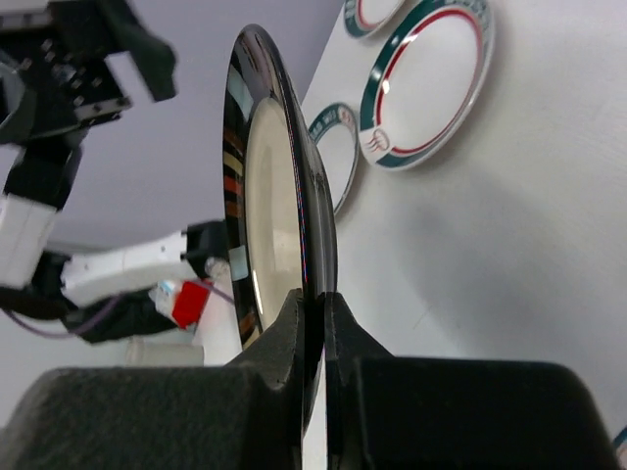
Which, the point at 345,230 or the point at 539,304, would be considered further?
the point at 345,230

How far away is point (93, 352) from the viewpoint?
1.06 meters

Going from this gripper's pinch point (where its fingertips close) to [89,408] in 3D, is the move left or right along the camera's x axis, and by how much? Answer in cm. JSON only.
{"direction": "left", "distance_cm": 1.7}

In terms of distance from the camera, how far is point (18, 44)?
0.31 metres

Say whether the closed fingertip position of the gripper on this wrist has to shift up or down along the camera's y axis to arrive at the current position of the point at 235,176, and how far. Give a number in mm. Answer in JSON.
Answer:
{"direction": "up", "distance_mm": 70}

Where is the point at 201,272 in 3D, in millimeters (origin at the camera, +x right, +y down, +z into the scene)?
(-174, 52, 573)

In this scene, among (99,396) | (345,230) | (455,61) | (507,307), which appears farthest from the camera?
(345,230)

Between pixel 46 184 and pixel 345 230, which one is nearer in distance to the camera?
pixel 46 184

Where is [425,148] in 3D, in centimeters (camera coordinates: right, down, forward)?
(11.1, -9.2, 39.6)

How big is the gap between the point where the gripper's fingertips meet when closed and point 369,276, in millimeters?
313

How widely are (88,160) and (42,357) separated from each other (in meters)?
0.59

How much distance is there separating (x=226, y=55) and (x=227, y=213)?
51.2 centimetres

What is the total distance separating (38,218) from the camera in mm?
451

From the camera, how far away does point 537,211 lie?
287 mm

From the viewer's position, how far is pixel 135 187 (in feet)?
2.65

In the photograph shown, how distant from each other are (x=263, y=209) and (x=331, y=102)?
1.320ft

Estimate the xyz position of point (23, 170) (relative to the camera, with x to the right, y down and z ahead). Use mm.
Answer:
(-310, -70, 400)

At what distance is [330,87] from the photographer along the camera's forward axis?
0.64 metres

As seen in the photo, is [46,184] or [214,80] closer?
[46,184]

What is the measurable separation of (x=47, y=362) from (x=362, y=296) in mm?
978

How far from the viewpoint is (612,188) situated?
24.6cm

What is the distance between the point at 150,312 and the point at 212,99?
2.294 feet

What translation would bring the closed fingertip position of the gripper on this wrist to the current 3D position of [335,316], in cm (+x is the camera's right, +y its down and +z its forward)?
(0.7, -0.1, -4.0)

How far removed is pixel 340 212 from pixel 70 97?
0.34 m

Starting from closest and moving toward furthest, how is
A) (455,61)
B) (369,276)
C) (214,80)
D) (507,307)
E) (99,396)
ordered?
(99,396), (507,307), (455,61), (369,276), (214,80)

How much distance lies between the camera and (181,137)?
0.77 meters

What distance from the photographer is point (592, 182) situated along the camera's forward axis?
0.843 feet
